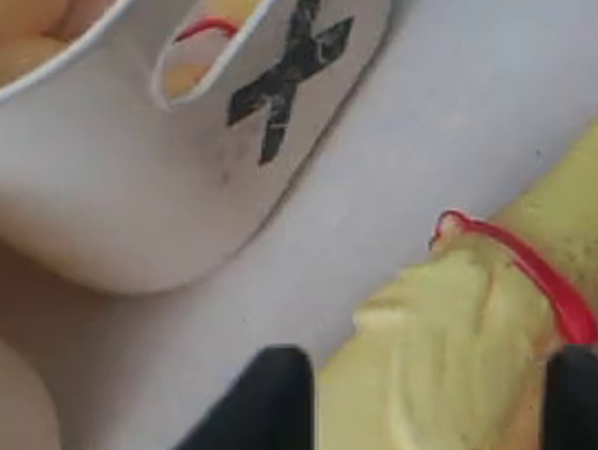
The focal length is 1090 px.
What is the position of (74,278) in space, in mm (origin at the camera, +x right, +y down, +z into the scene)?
(-67, 15, 339)

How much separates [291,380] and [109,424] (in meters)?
0.255

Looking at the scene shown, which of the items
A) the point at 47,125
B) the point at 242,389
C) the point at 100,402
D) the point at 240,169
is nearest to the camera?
the point at 242,389

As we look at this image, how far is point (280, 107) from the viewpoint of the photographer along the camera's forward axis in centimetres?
32.2

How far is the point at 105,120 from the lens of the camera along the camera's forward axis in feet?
0.830

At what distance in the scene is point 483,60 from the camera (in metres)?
0.368

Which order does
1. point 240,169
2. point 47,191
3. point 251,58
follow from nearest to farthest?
point 47,191, point 251,58, point 240,169

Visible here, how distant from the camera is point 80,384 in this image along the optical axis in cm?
35.9

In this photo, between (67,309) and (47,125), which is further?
(67,309)

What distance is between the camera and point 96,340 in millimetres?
363

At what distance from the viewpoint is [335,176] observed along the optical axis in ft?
1.199

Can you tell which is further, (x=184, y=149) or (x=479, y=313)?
(x=184, y=149)

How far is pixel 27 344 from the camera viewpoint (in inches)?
14.50

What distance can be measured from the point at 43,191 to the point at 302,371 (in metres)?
0.168

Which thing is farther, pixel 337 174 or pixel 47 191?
pixel 337 174

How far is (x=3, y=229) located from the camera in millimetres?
292

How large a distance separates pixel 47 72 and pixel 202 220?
10.1 centimetres

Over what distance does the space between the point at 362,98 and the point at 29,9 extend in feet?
0.376

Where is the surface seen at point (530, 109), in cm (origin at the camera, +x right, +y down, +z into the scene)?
(7.7, -3.8, 35.6)

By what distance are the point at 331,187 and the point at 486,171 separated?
0.171 ft

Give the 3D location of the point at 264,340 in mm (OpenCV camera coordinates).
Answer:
(-10, 36, 350)

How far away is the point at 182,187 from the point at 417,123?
0.100m

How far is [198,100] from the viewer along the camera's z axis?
0.911 ft
